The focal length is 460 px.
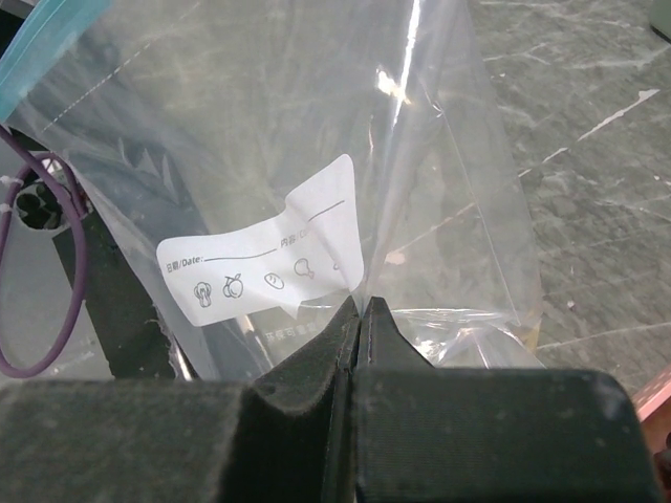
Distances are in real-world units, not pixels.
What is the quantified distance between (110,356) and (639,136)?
1.638 ft

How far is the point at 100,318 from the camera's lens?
40.9 centimetres

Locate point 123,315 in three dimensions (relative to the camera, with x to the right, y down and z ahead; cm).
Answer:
(-17.8, 5.5, 40.5)

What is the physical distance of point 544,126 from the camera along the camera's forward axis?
40.7 cm

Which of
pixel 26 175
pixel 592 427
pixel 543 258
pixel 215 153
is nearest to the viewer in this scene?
pixel 592 427

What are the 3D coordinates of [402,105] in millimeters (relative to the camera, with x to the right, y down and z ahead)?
(26, -56, 173)

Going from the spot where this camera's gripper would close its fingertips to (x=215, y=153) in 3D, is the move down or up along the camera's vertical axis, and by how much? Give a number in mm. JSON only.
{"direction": "up", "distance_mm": 57}

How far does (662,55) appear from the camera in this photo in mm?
413

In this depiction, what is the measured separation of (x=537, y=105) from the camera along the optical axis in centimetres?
41.6

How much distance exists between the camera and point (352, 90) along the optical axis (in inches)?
6.98

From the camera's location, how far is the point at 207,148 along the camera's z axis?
188 mm

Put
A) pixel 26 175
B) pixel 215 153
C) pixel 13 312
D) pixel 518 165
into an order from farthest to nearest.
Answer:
1. pixel 26 175
2. pixel 13 312
3. pixel 518 165
4. pixel 215 153

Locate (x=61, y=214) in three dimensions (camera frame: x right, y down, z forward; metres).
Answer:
(-0.257, -0.035, 0.456)

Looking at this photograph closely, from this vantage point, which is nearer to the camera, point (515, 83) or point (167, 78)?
point (167, 78)

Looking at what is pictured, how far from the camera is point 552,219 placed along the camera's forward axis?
373 millimetres

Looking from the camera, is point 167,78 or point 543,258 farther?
point 543,258

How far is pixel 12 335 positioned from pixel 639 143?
0.579 m

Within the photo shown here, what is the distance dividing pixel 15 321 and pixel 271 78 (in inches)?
14.58

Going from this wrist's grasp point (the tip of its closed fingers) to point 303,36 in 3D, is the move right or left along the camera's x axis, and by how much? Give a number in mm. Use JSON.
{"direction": "left", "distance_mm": 23}

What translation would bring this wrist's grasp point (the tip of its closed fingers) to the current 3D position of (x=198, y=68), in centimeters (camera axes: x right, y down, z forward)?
(-6.5, -9.2, 4.1)

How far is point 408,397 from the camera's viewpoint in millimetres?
32

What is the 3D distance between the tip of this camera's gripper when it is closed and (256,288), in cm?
3.8

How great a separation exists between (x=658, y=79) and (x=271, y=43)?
0.411 metres

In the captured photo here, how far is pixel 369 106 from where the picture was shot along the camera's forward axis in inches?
6.91

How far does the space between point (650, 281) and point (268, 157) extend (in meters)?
0.325

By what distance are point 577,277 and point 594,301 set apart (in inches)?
0.91

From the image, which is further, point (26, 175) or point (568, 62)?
point (26, 175)
